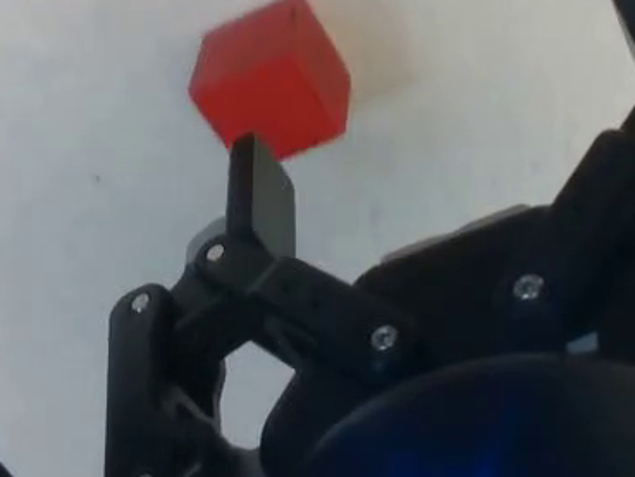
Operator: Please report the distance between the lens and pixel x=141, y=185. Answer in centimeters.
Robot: 52.5 cm
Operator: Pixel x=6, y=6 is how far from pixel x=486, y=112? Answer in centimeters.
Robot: 22.1 cm
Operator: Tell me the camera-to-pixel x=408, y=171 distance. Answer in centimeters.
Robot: 50.7 cm
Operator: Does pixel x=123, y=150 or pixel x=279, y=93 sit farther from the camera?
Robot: Pixel x=123, y=150
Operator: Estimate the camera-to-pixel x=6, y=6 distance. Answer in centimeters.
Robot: 46.3 cm
